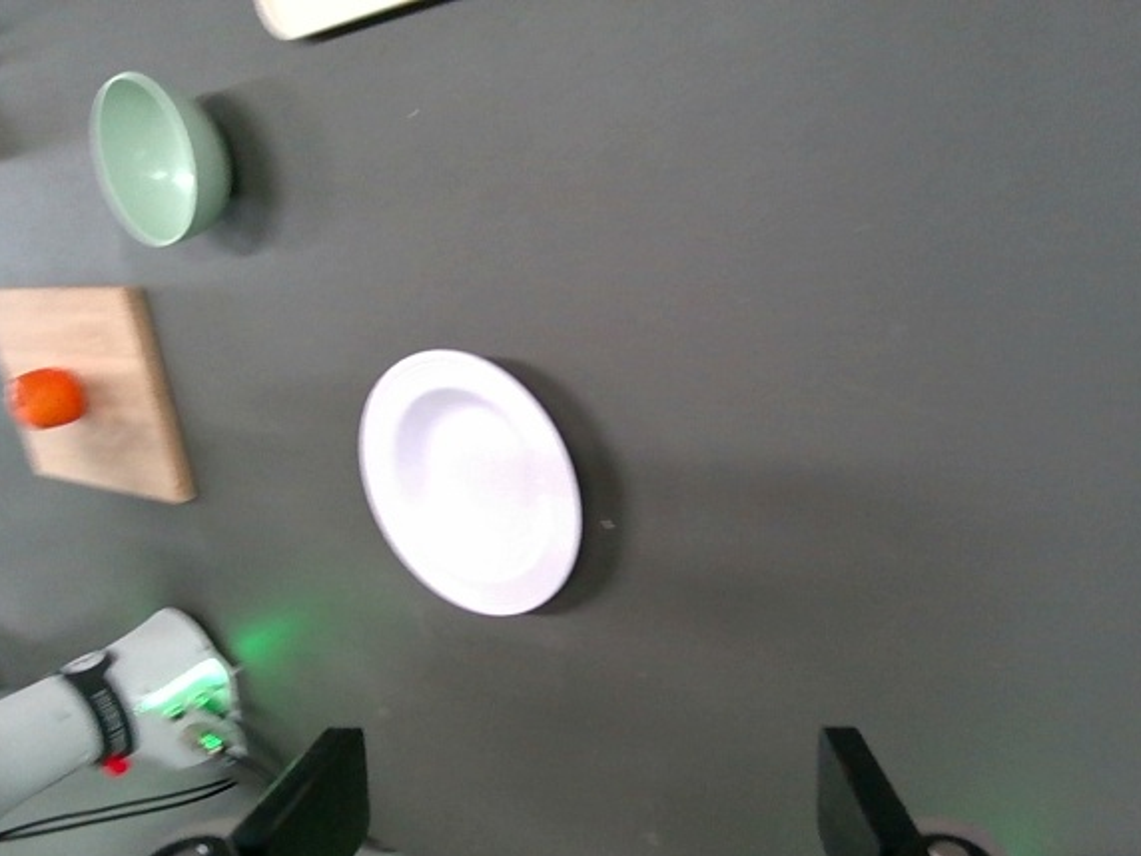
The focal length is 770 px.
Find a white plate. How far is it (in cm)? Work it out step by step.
Location: (469, 479)
Opposite edges: (407, 358), (532, 608)
Size in pixels = √((532 - 407)² + (608 - 358)²) = 280 px
Actual size ≈ 21.7 cm
Distance from the camera = focal length × actual size / size in pixels = 770 × 21.7 / 280 = 59.7 cm
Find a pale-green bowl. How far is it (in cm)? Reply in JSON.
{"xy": [164, 168], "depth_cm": 68.5}
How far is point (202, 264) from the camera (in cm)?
73.8
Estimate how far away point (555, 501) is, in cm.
57.3
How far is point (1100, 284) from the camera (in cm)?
39.0
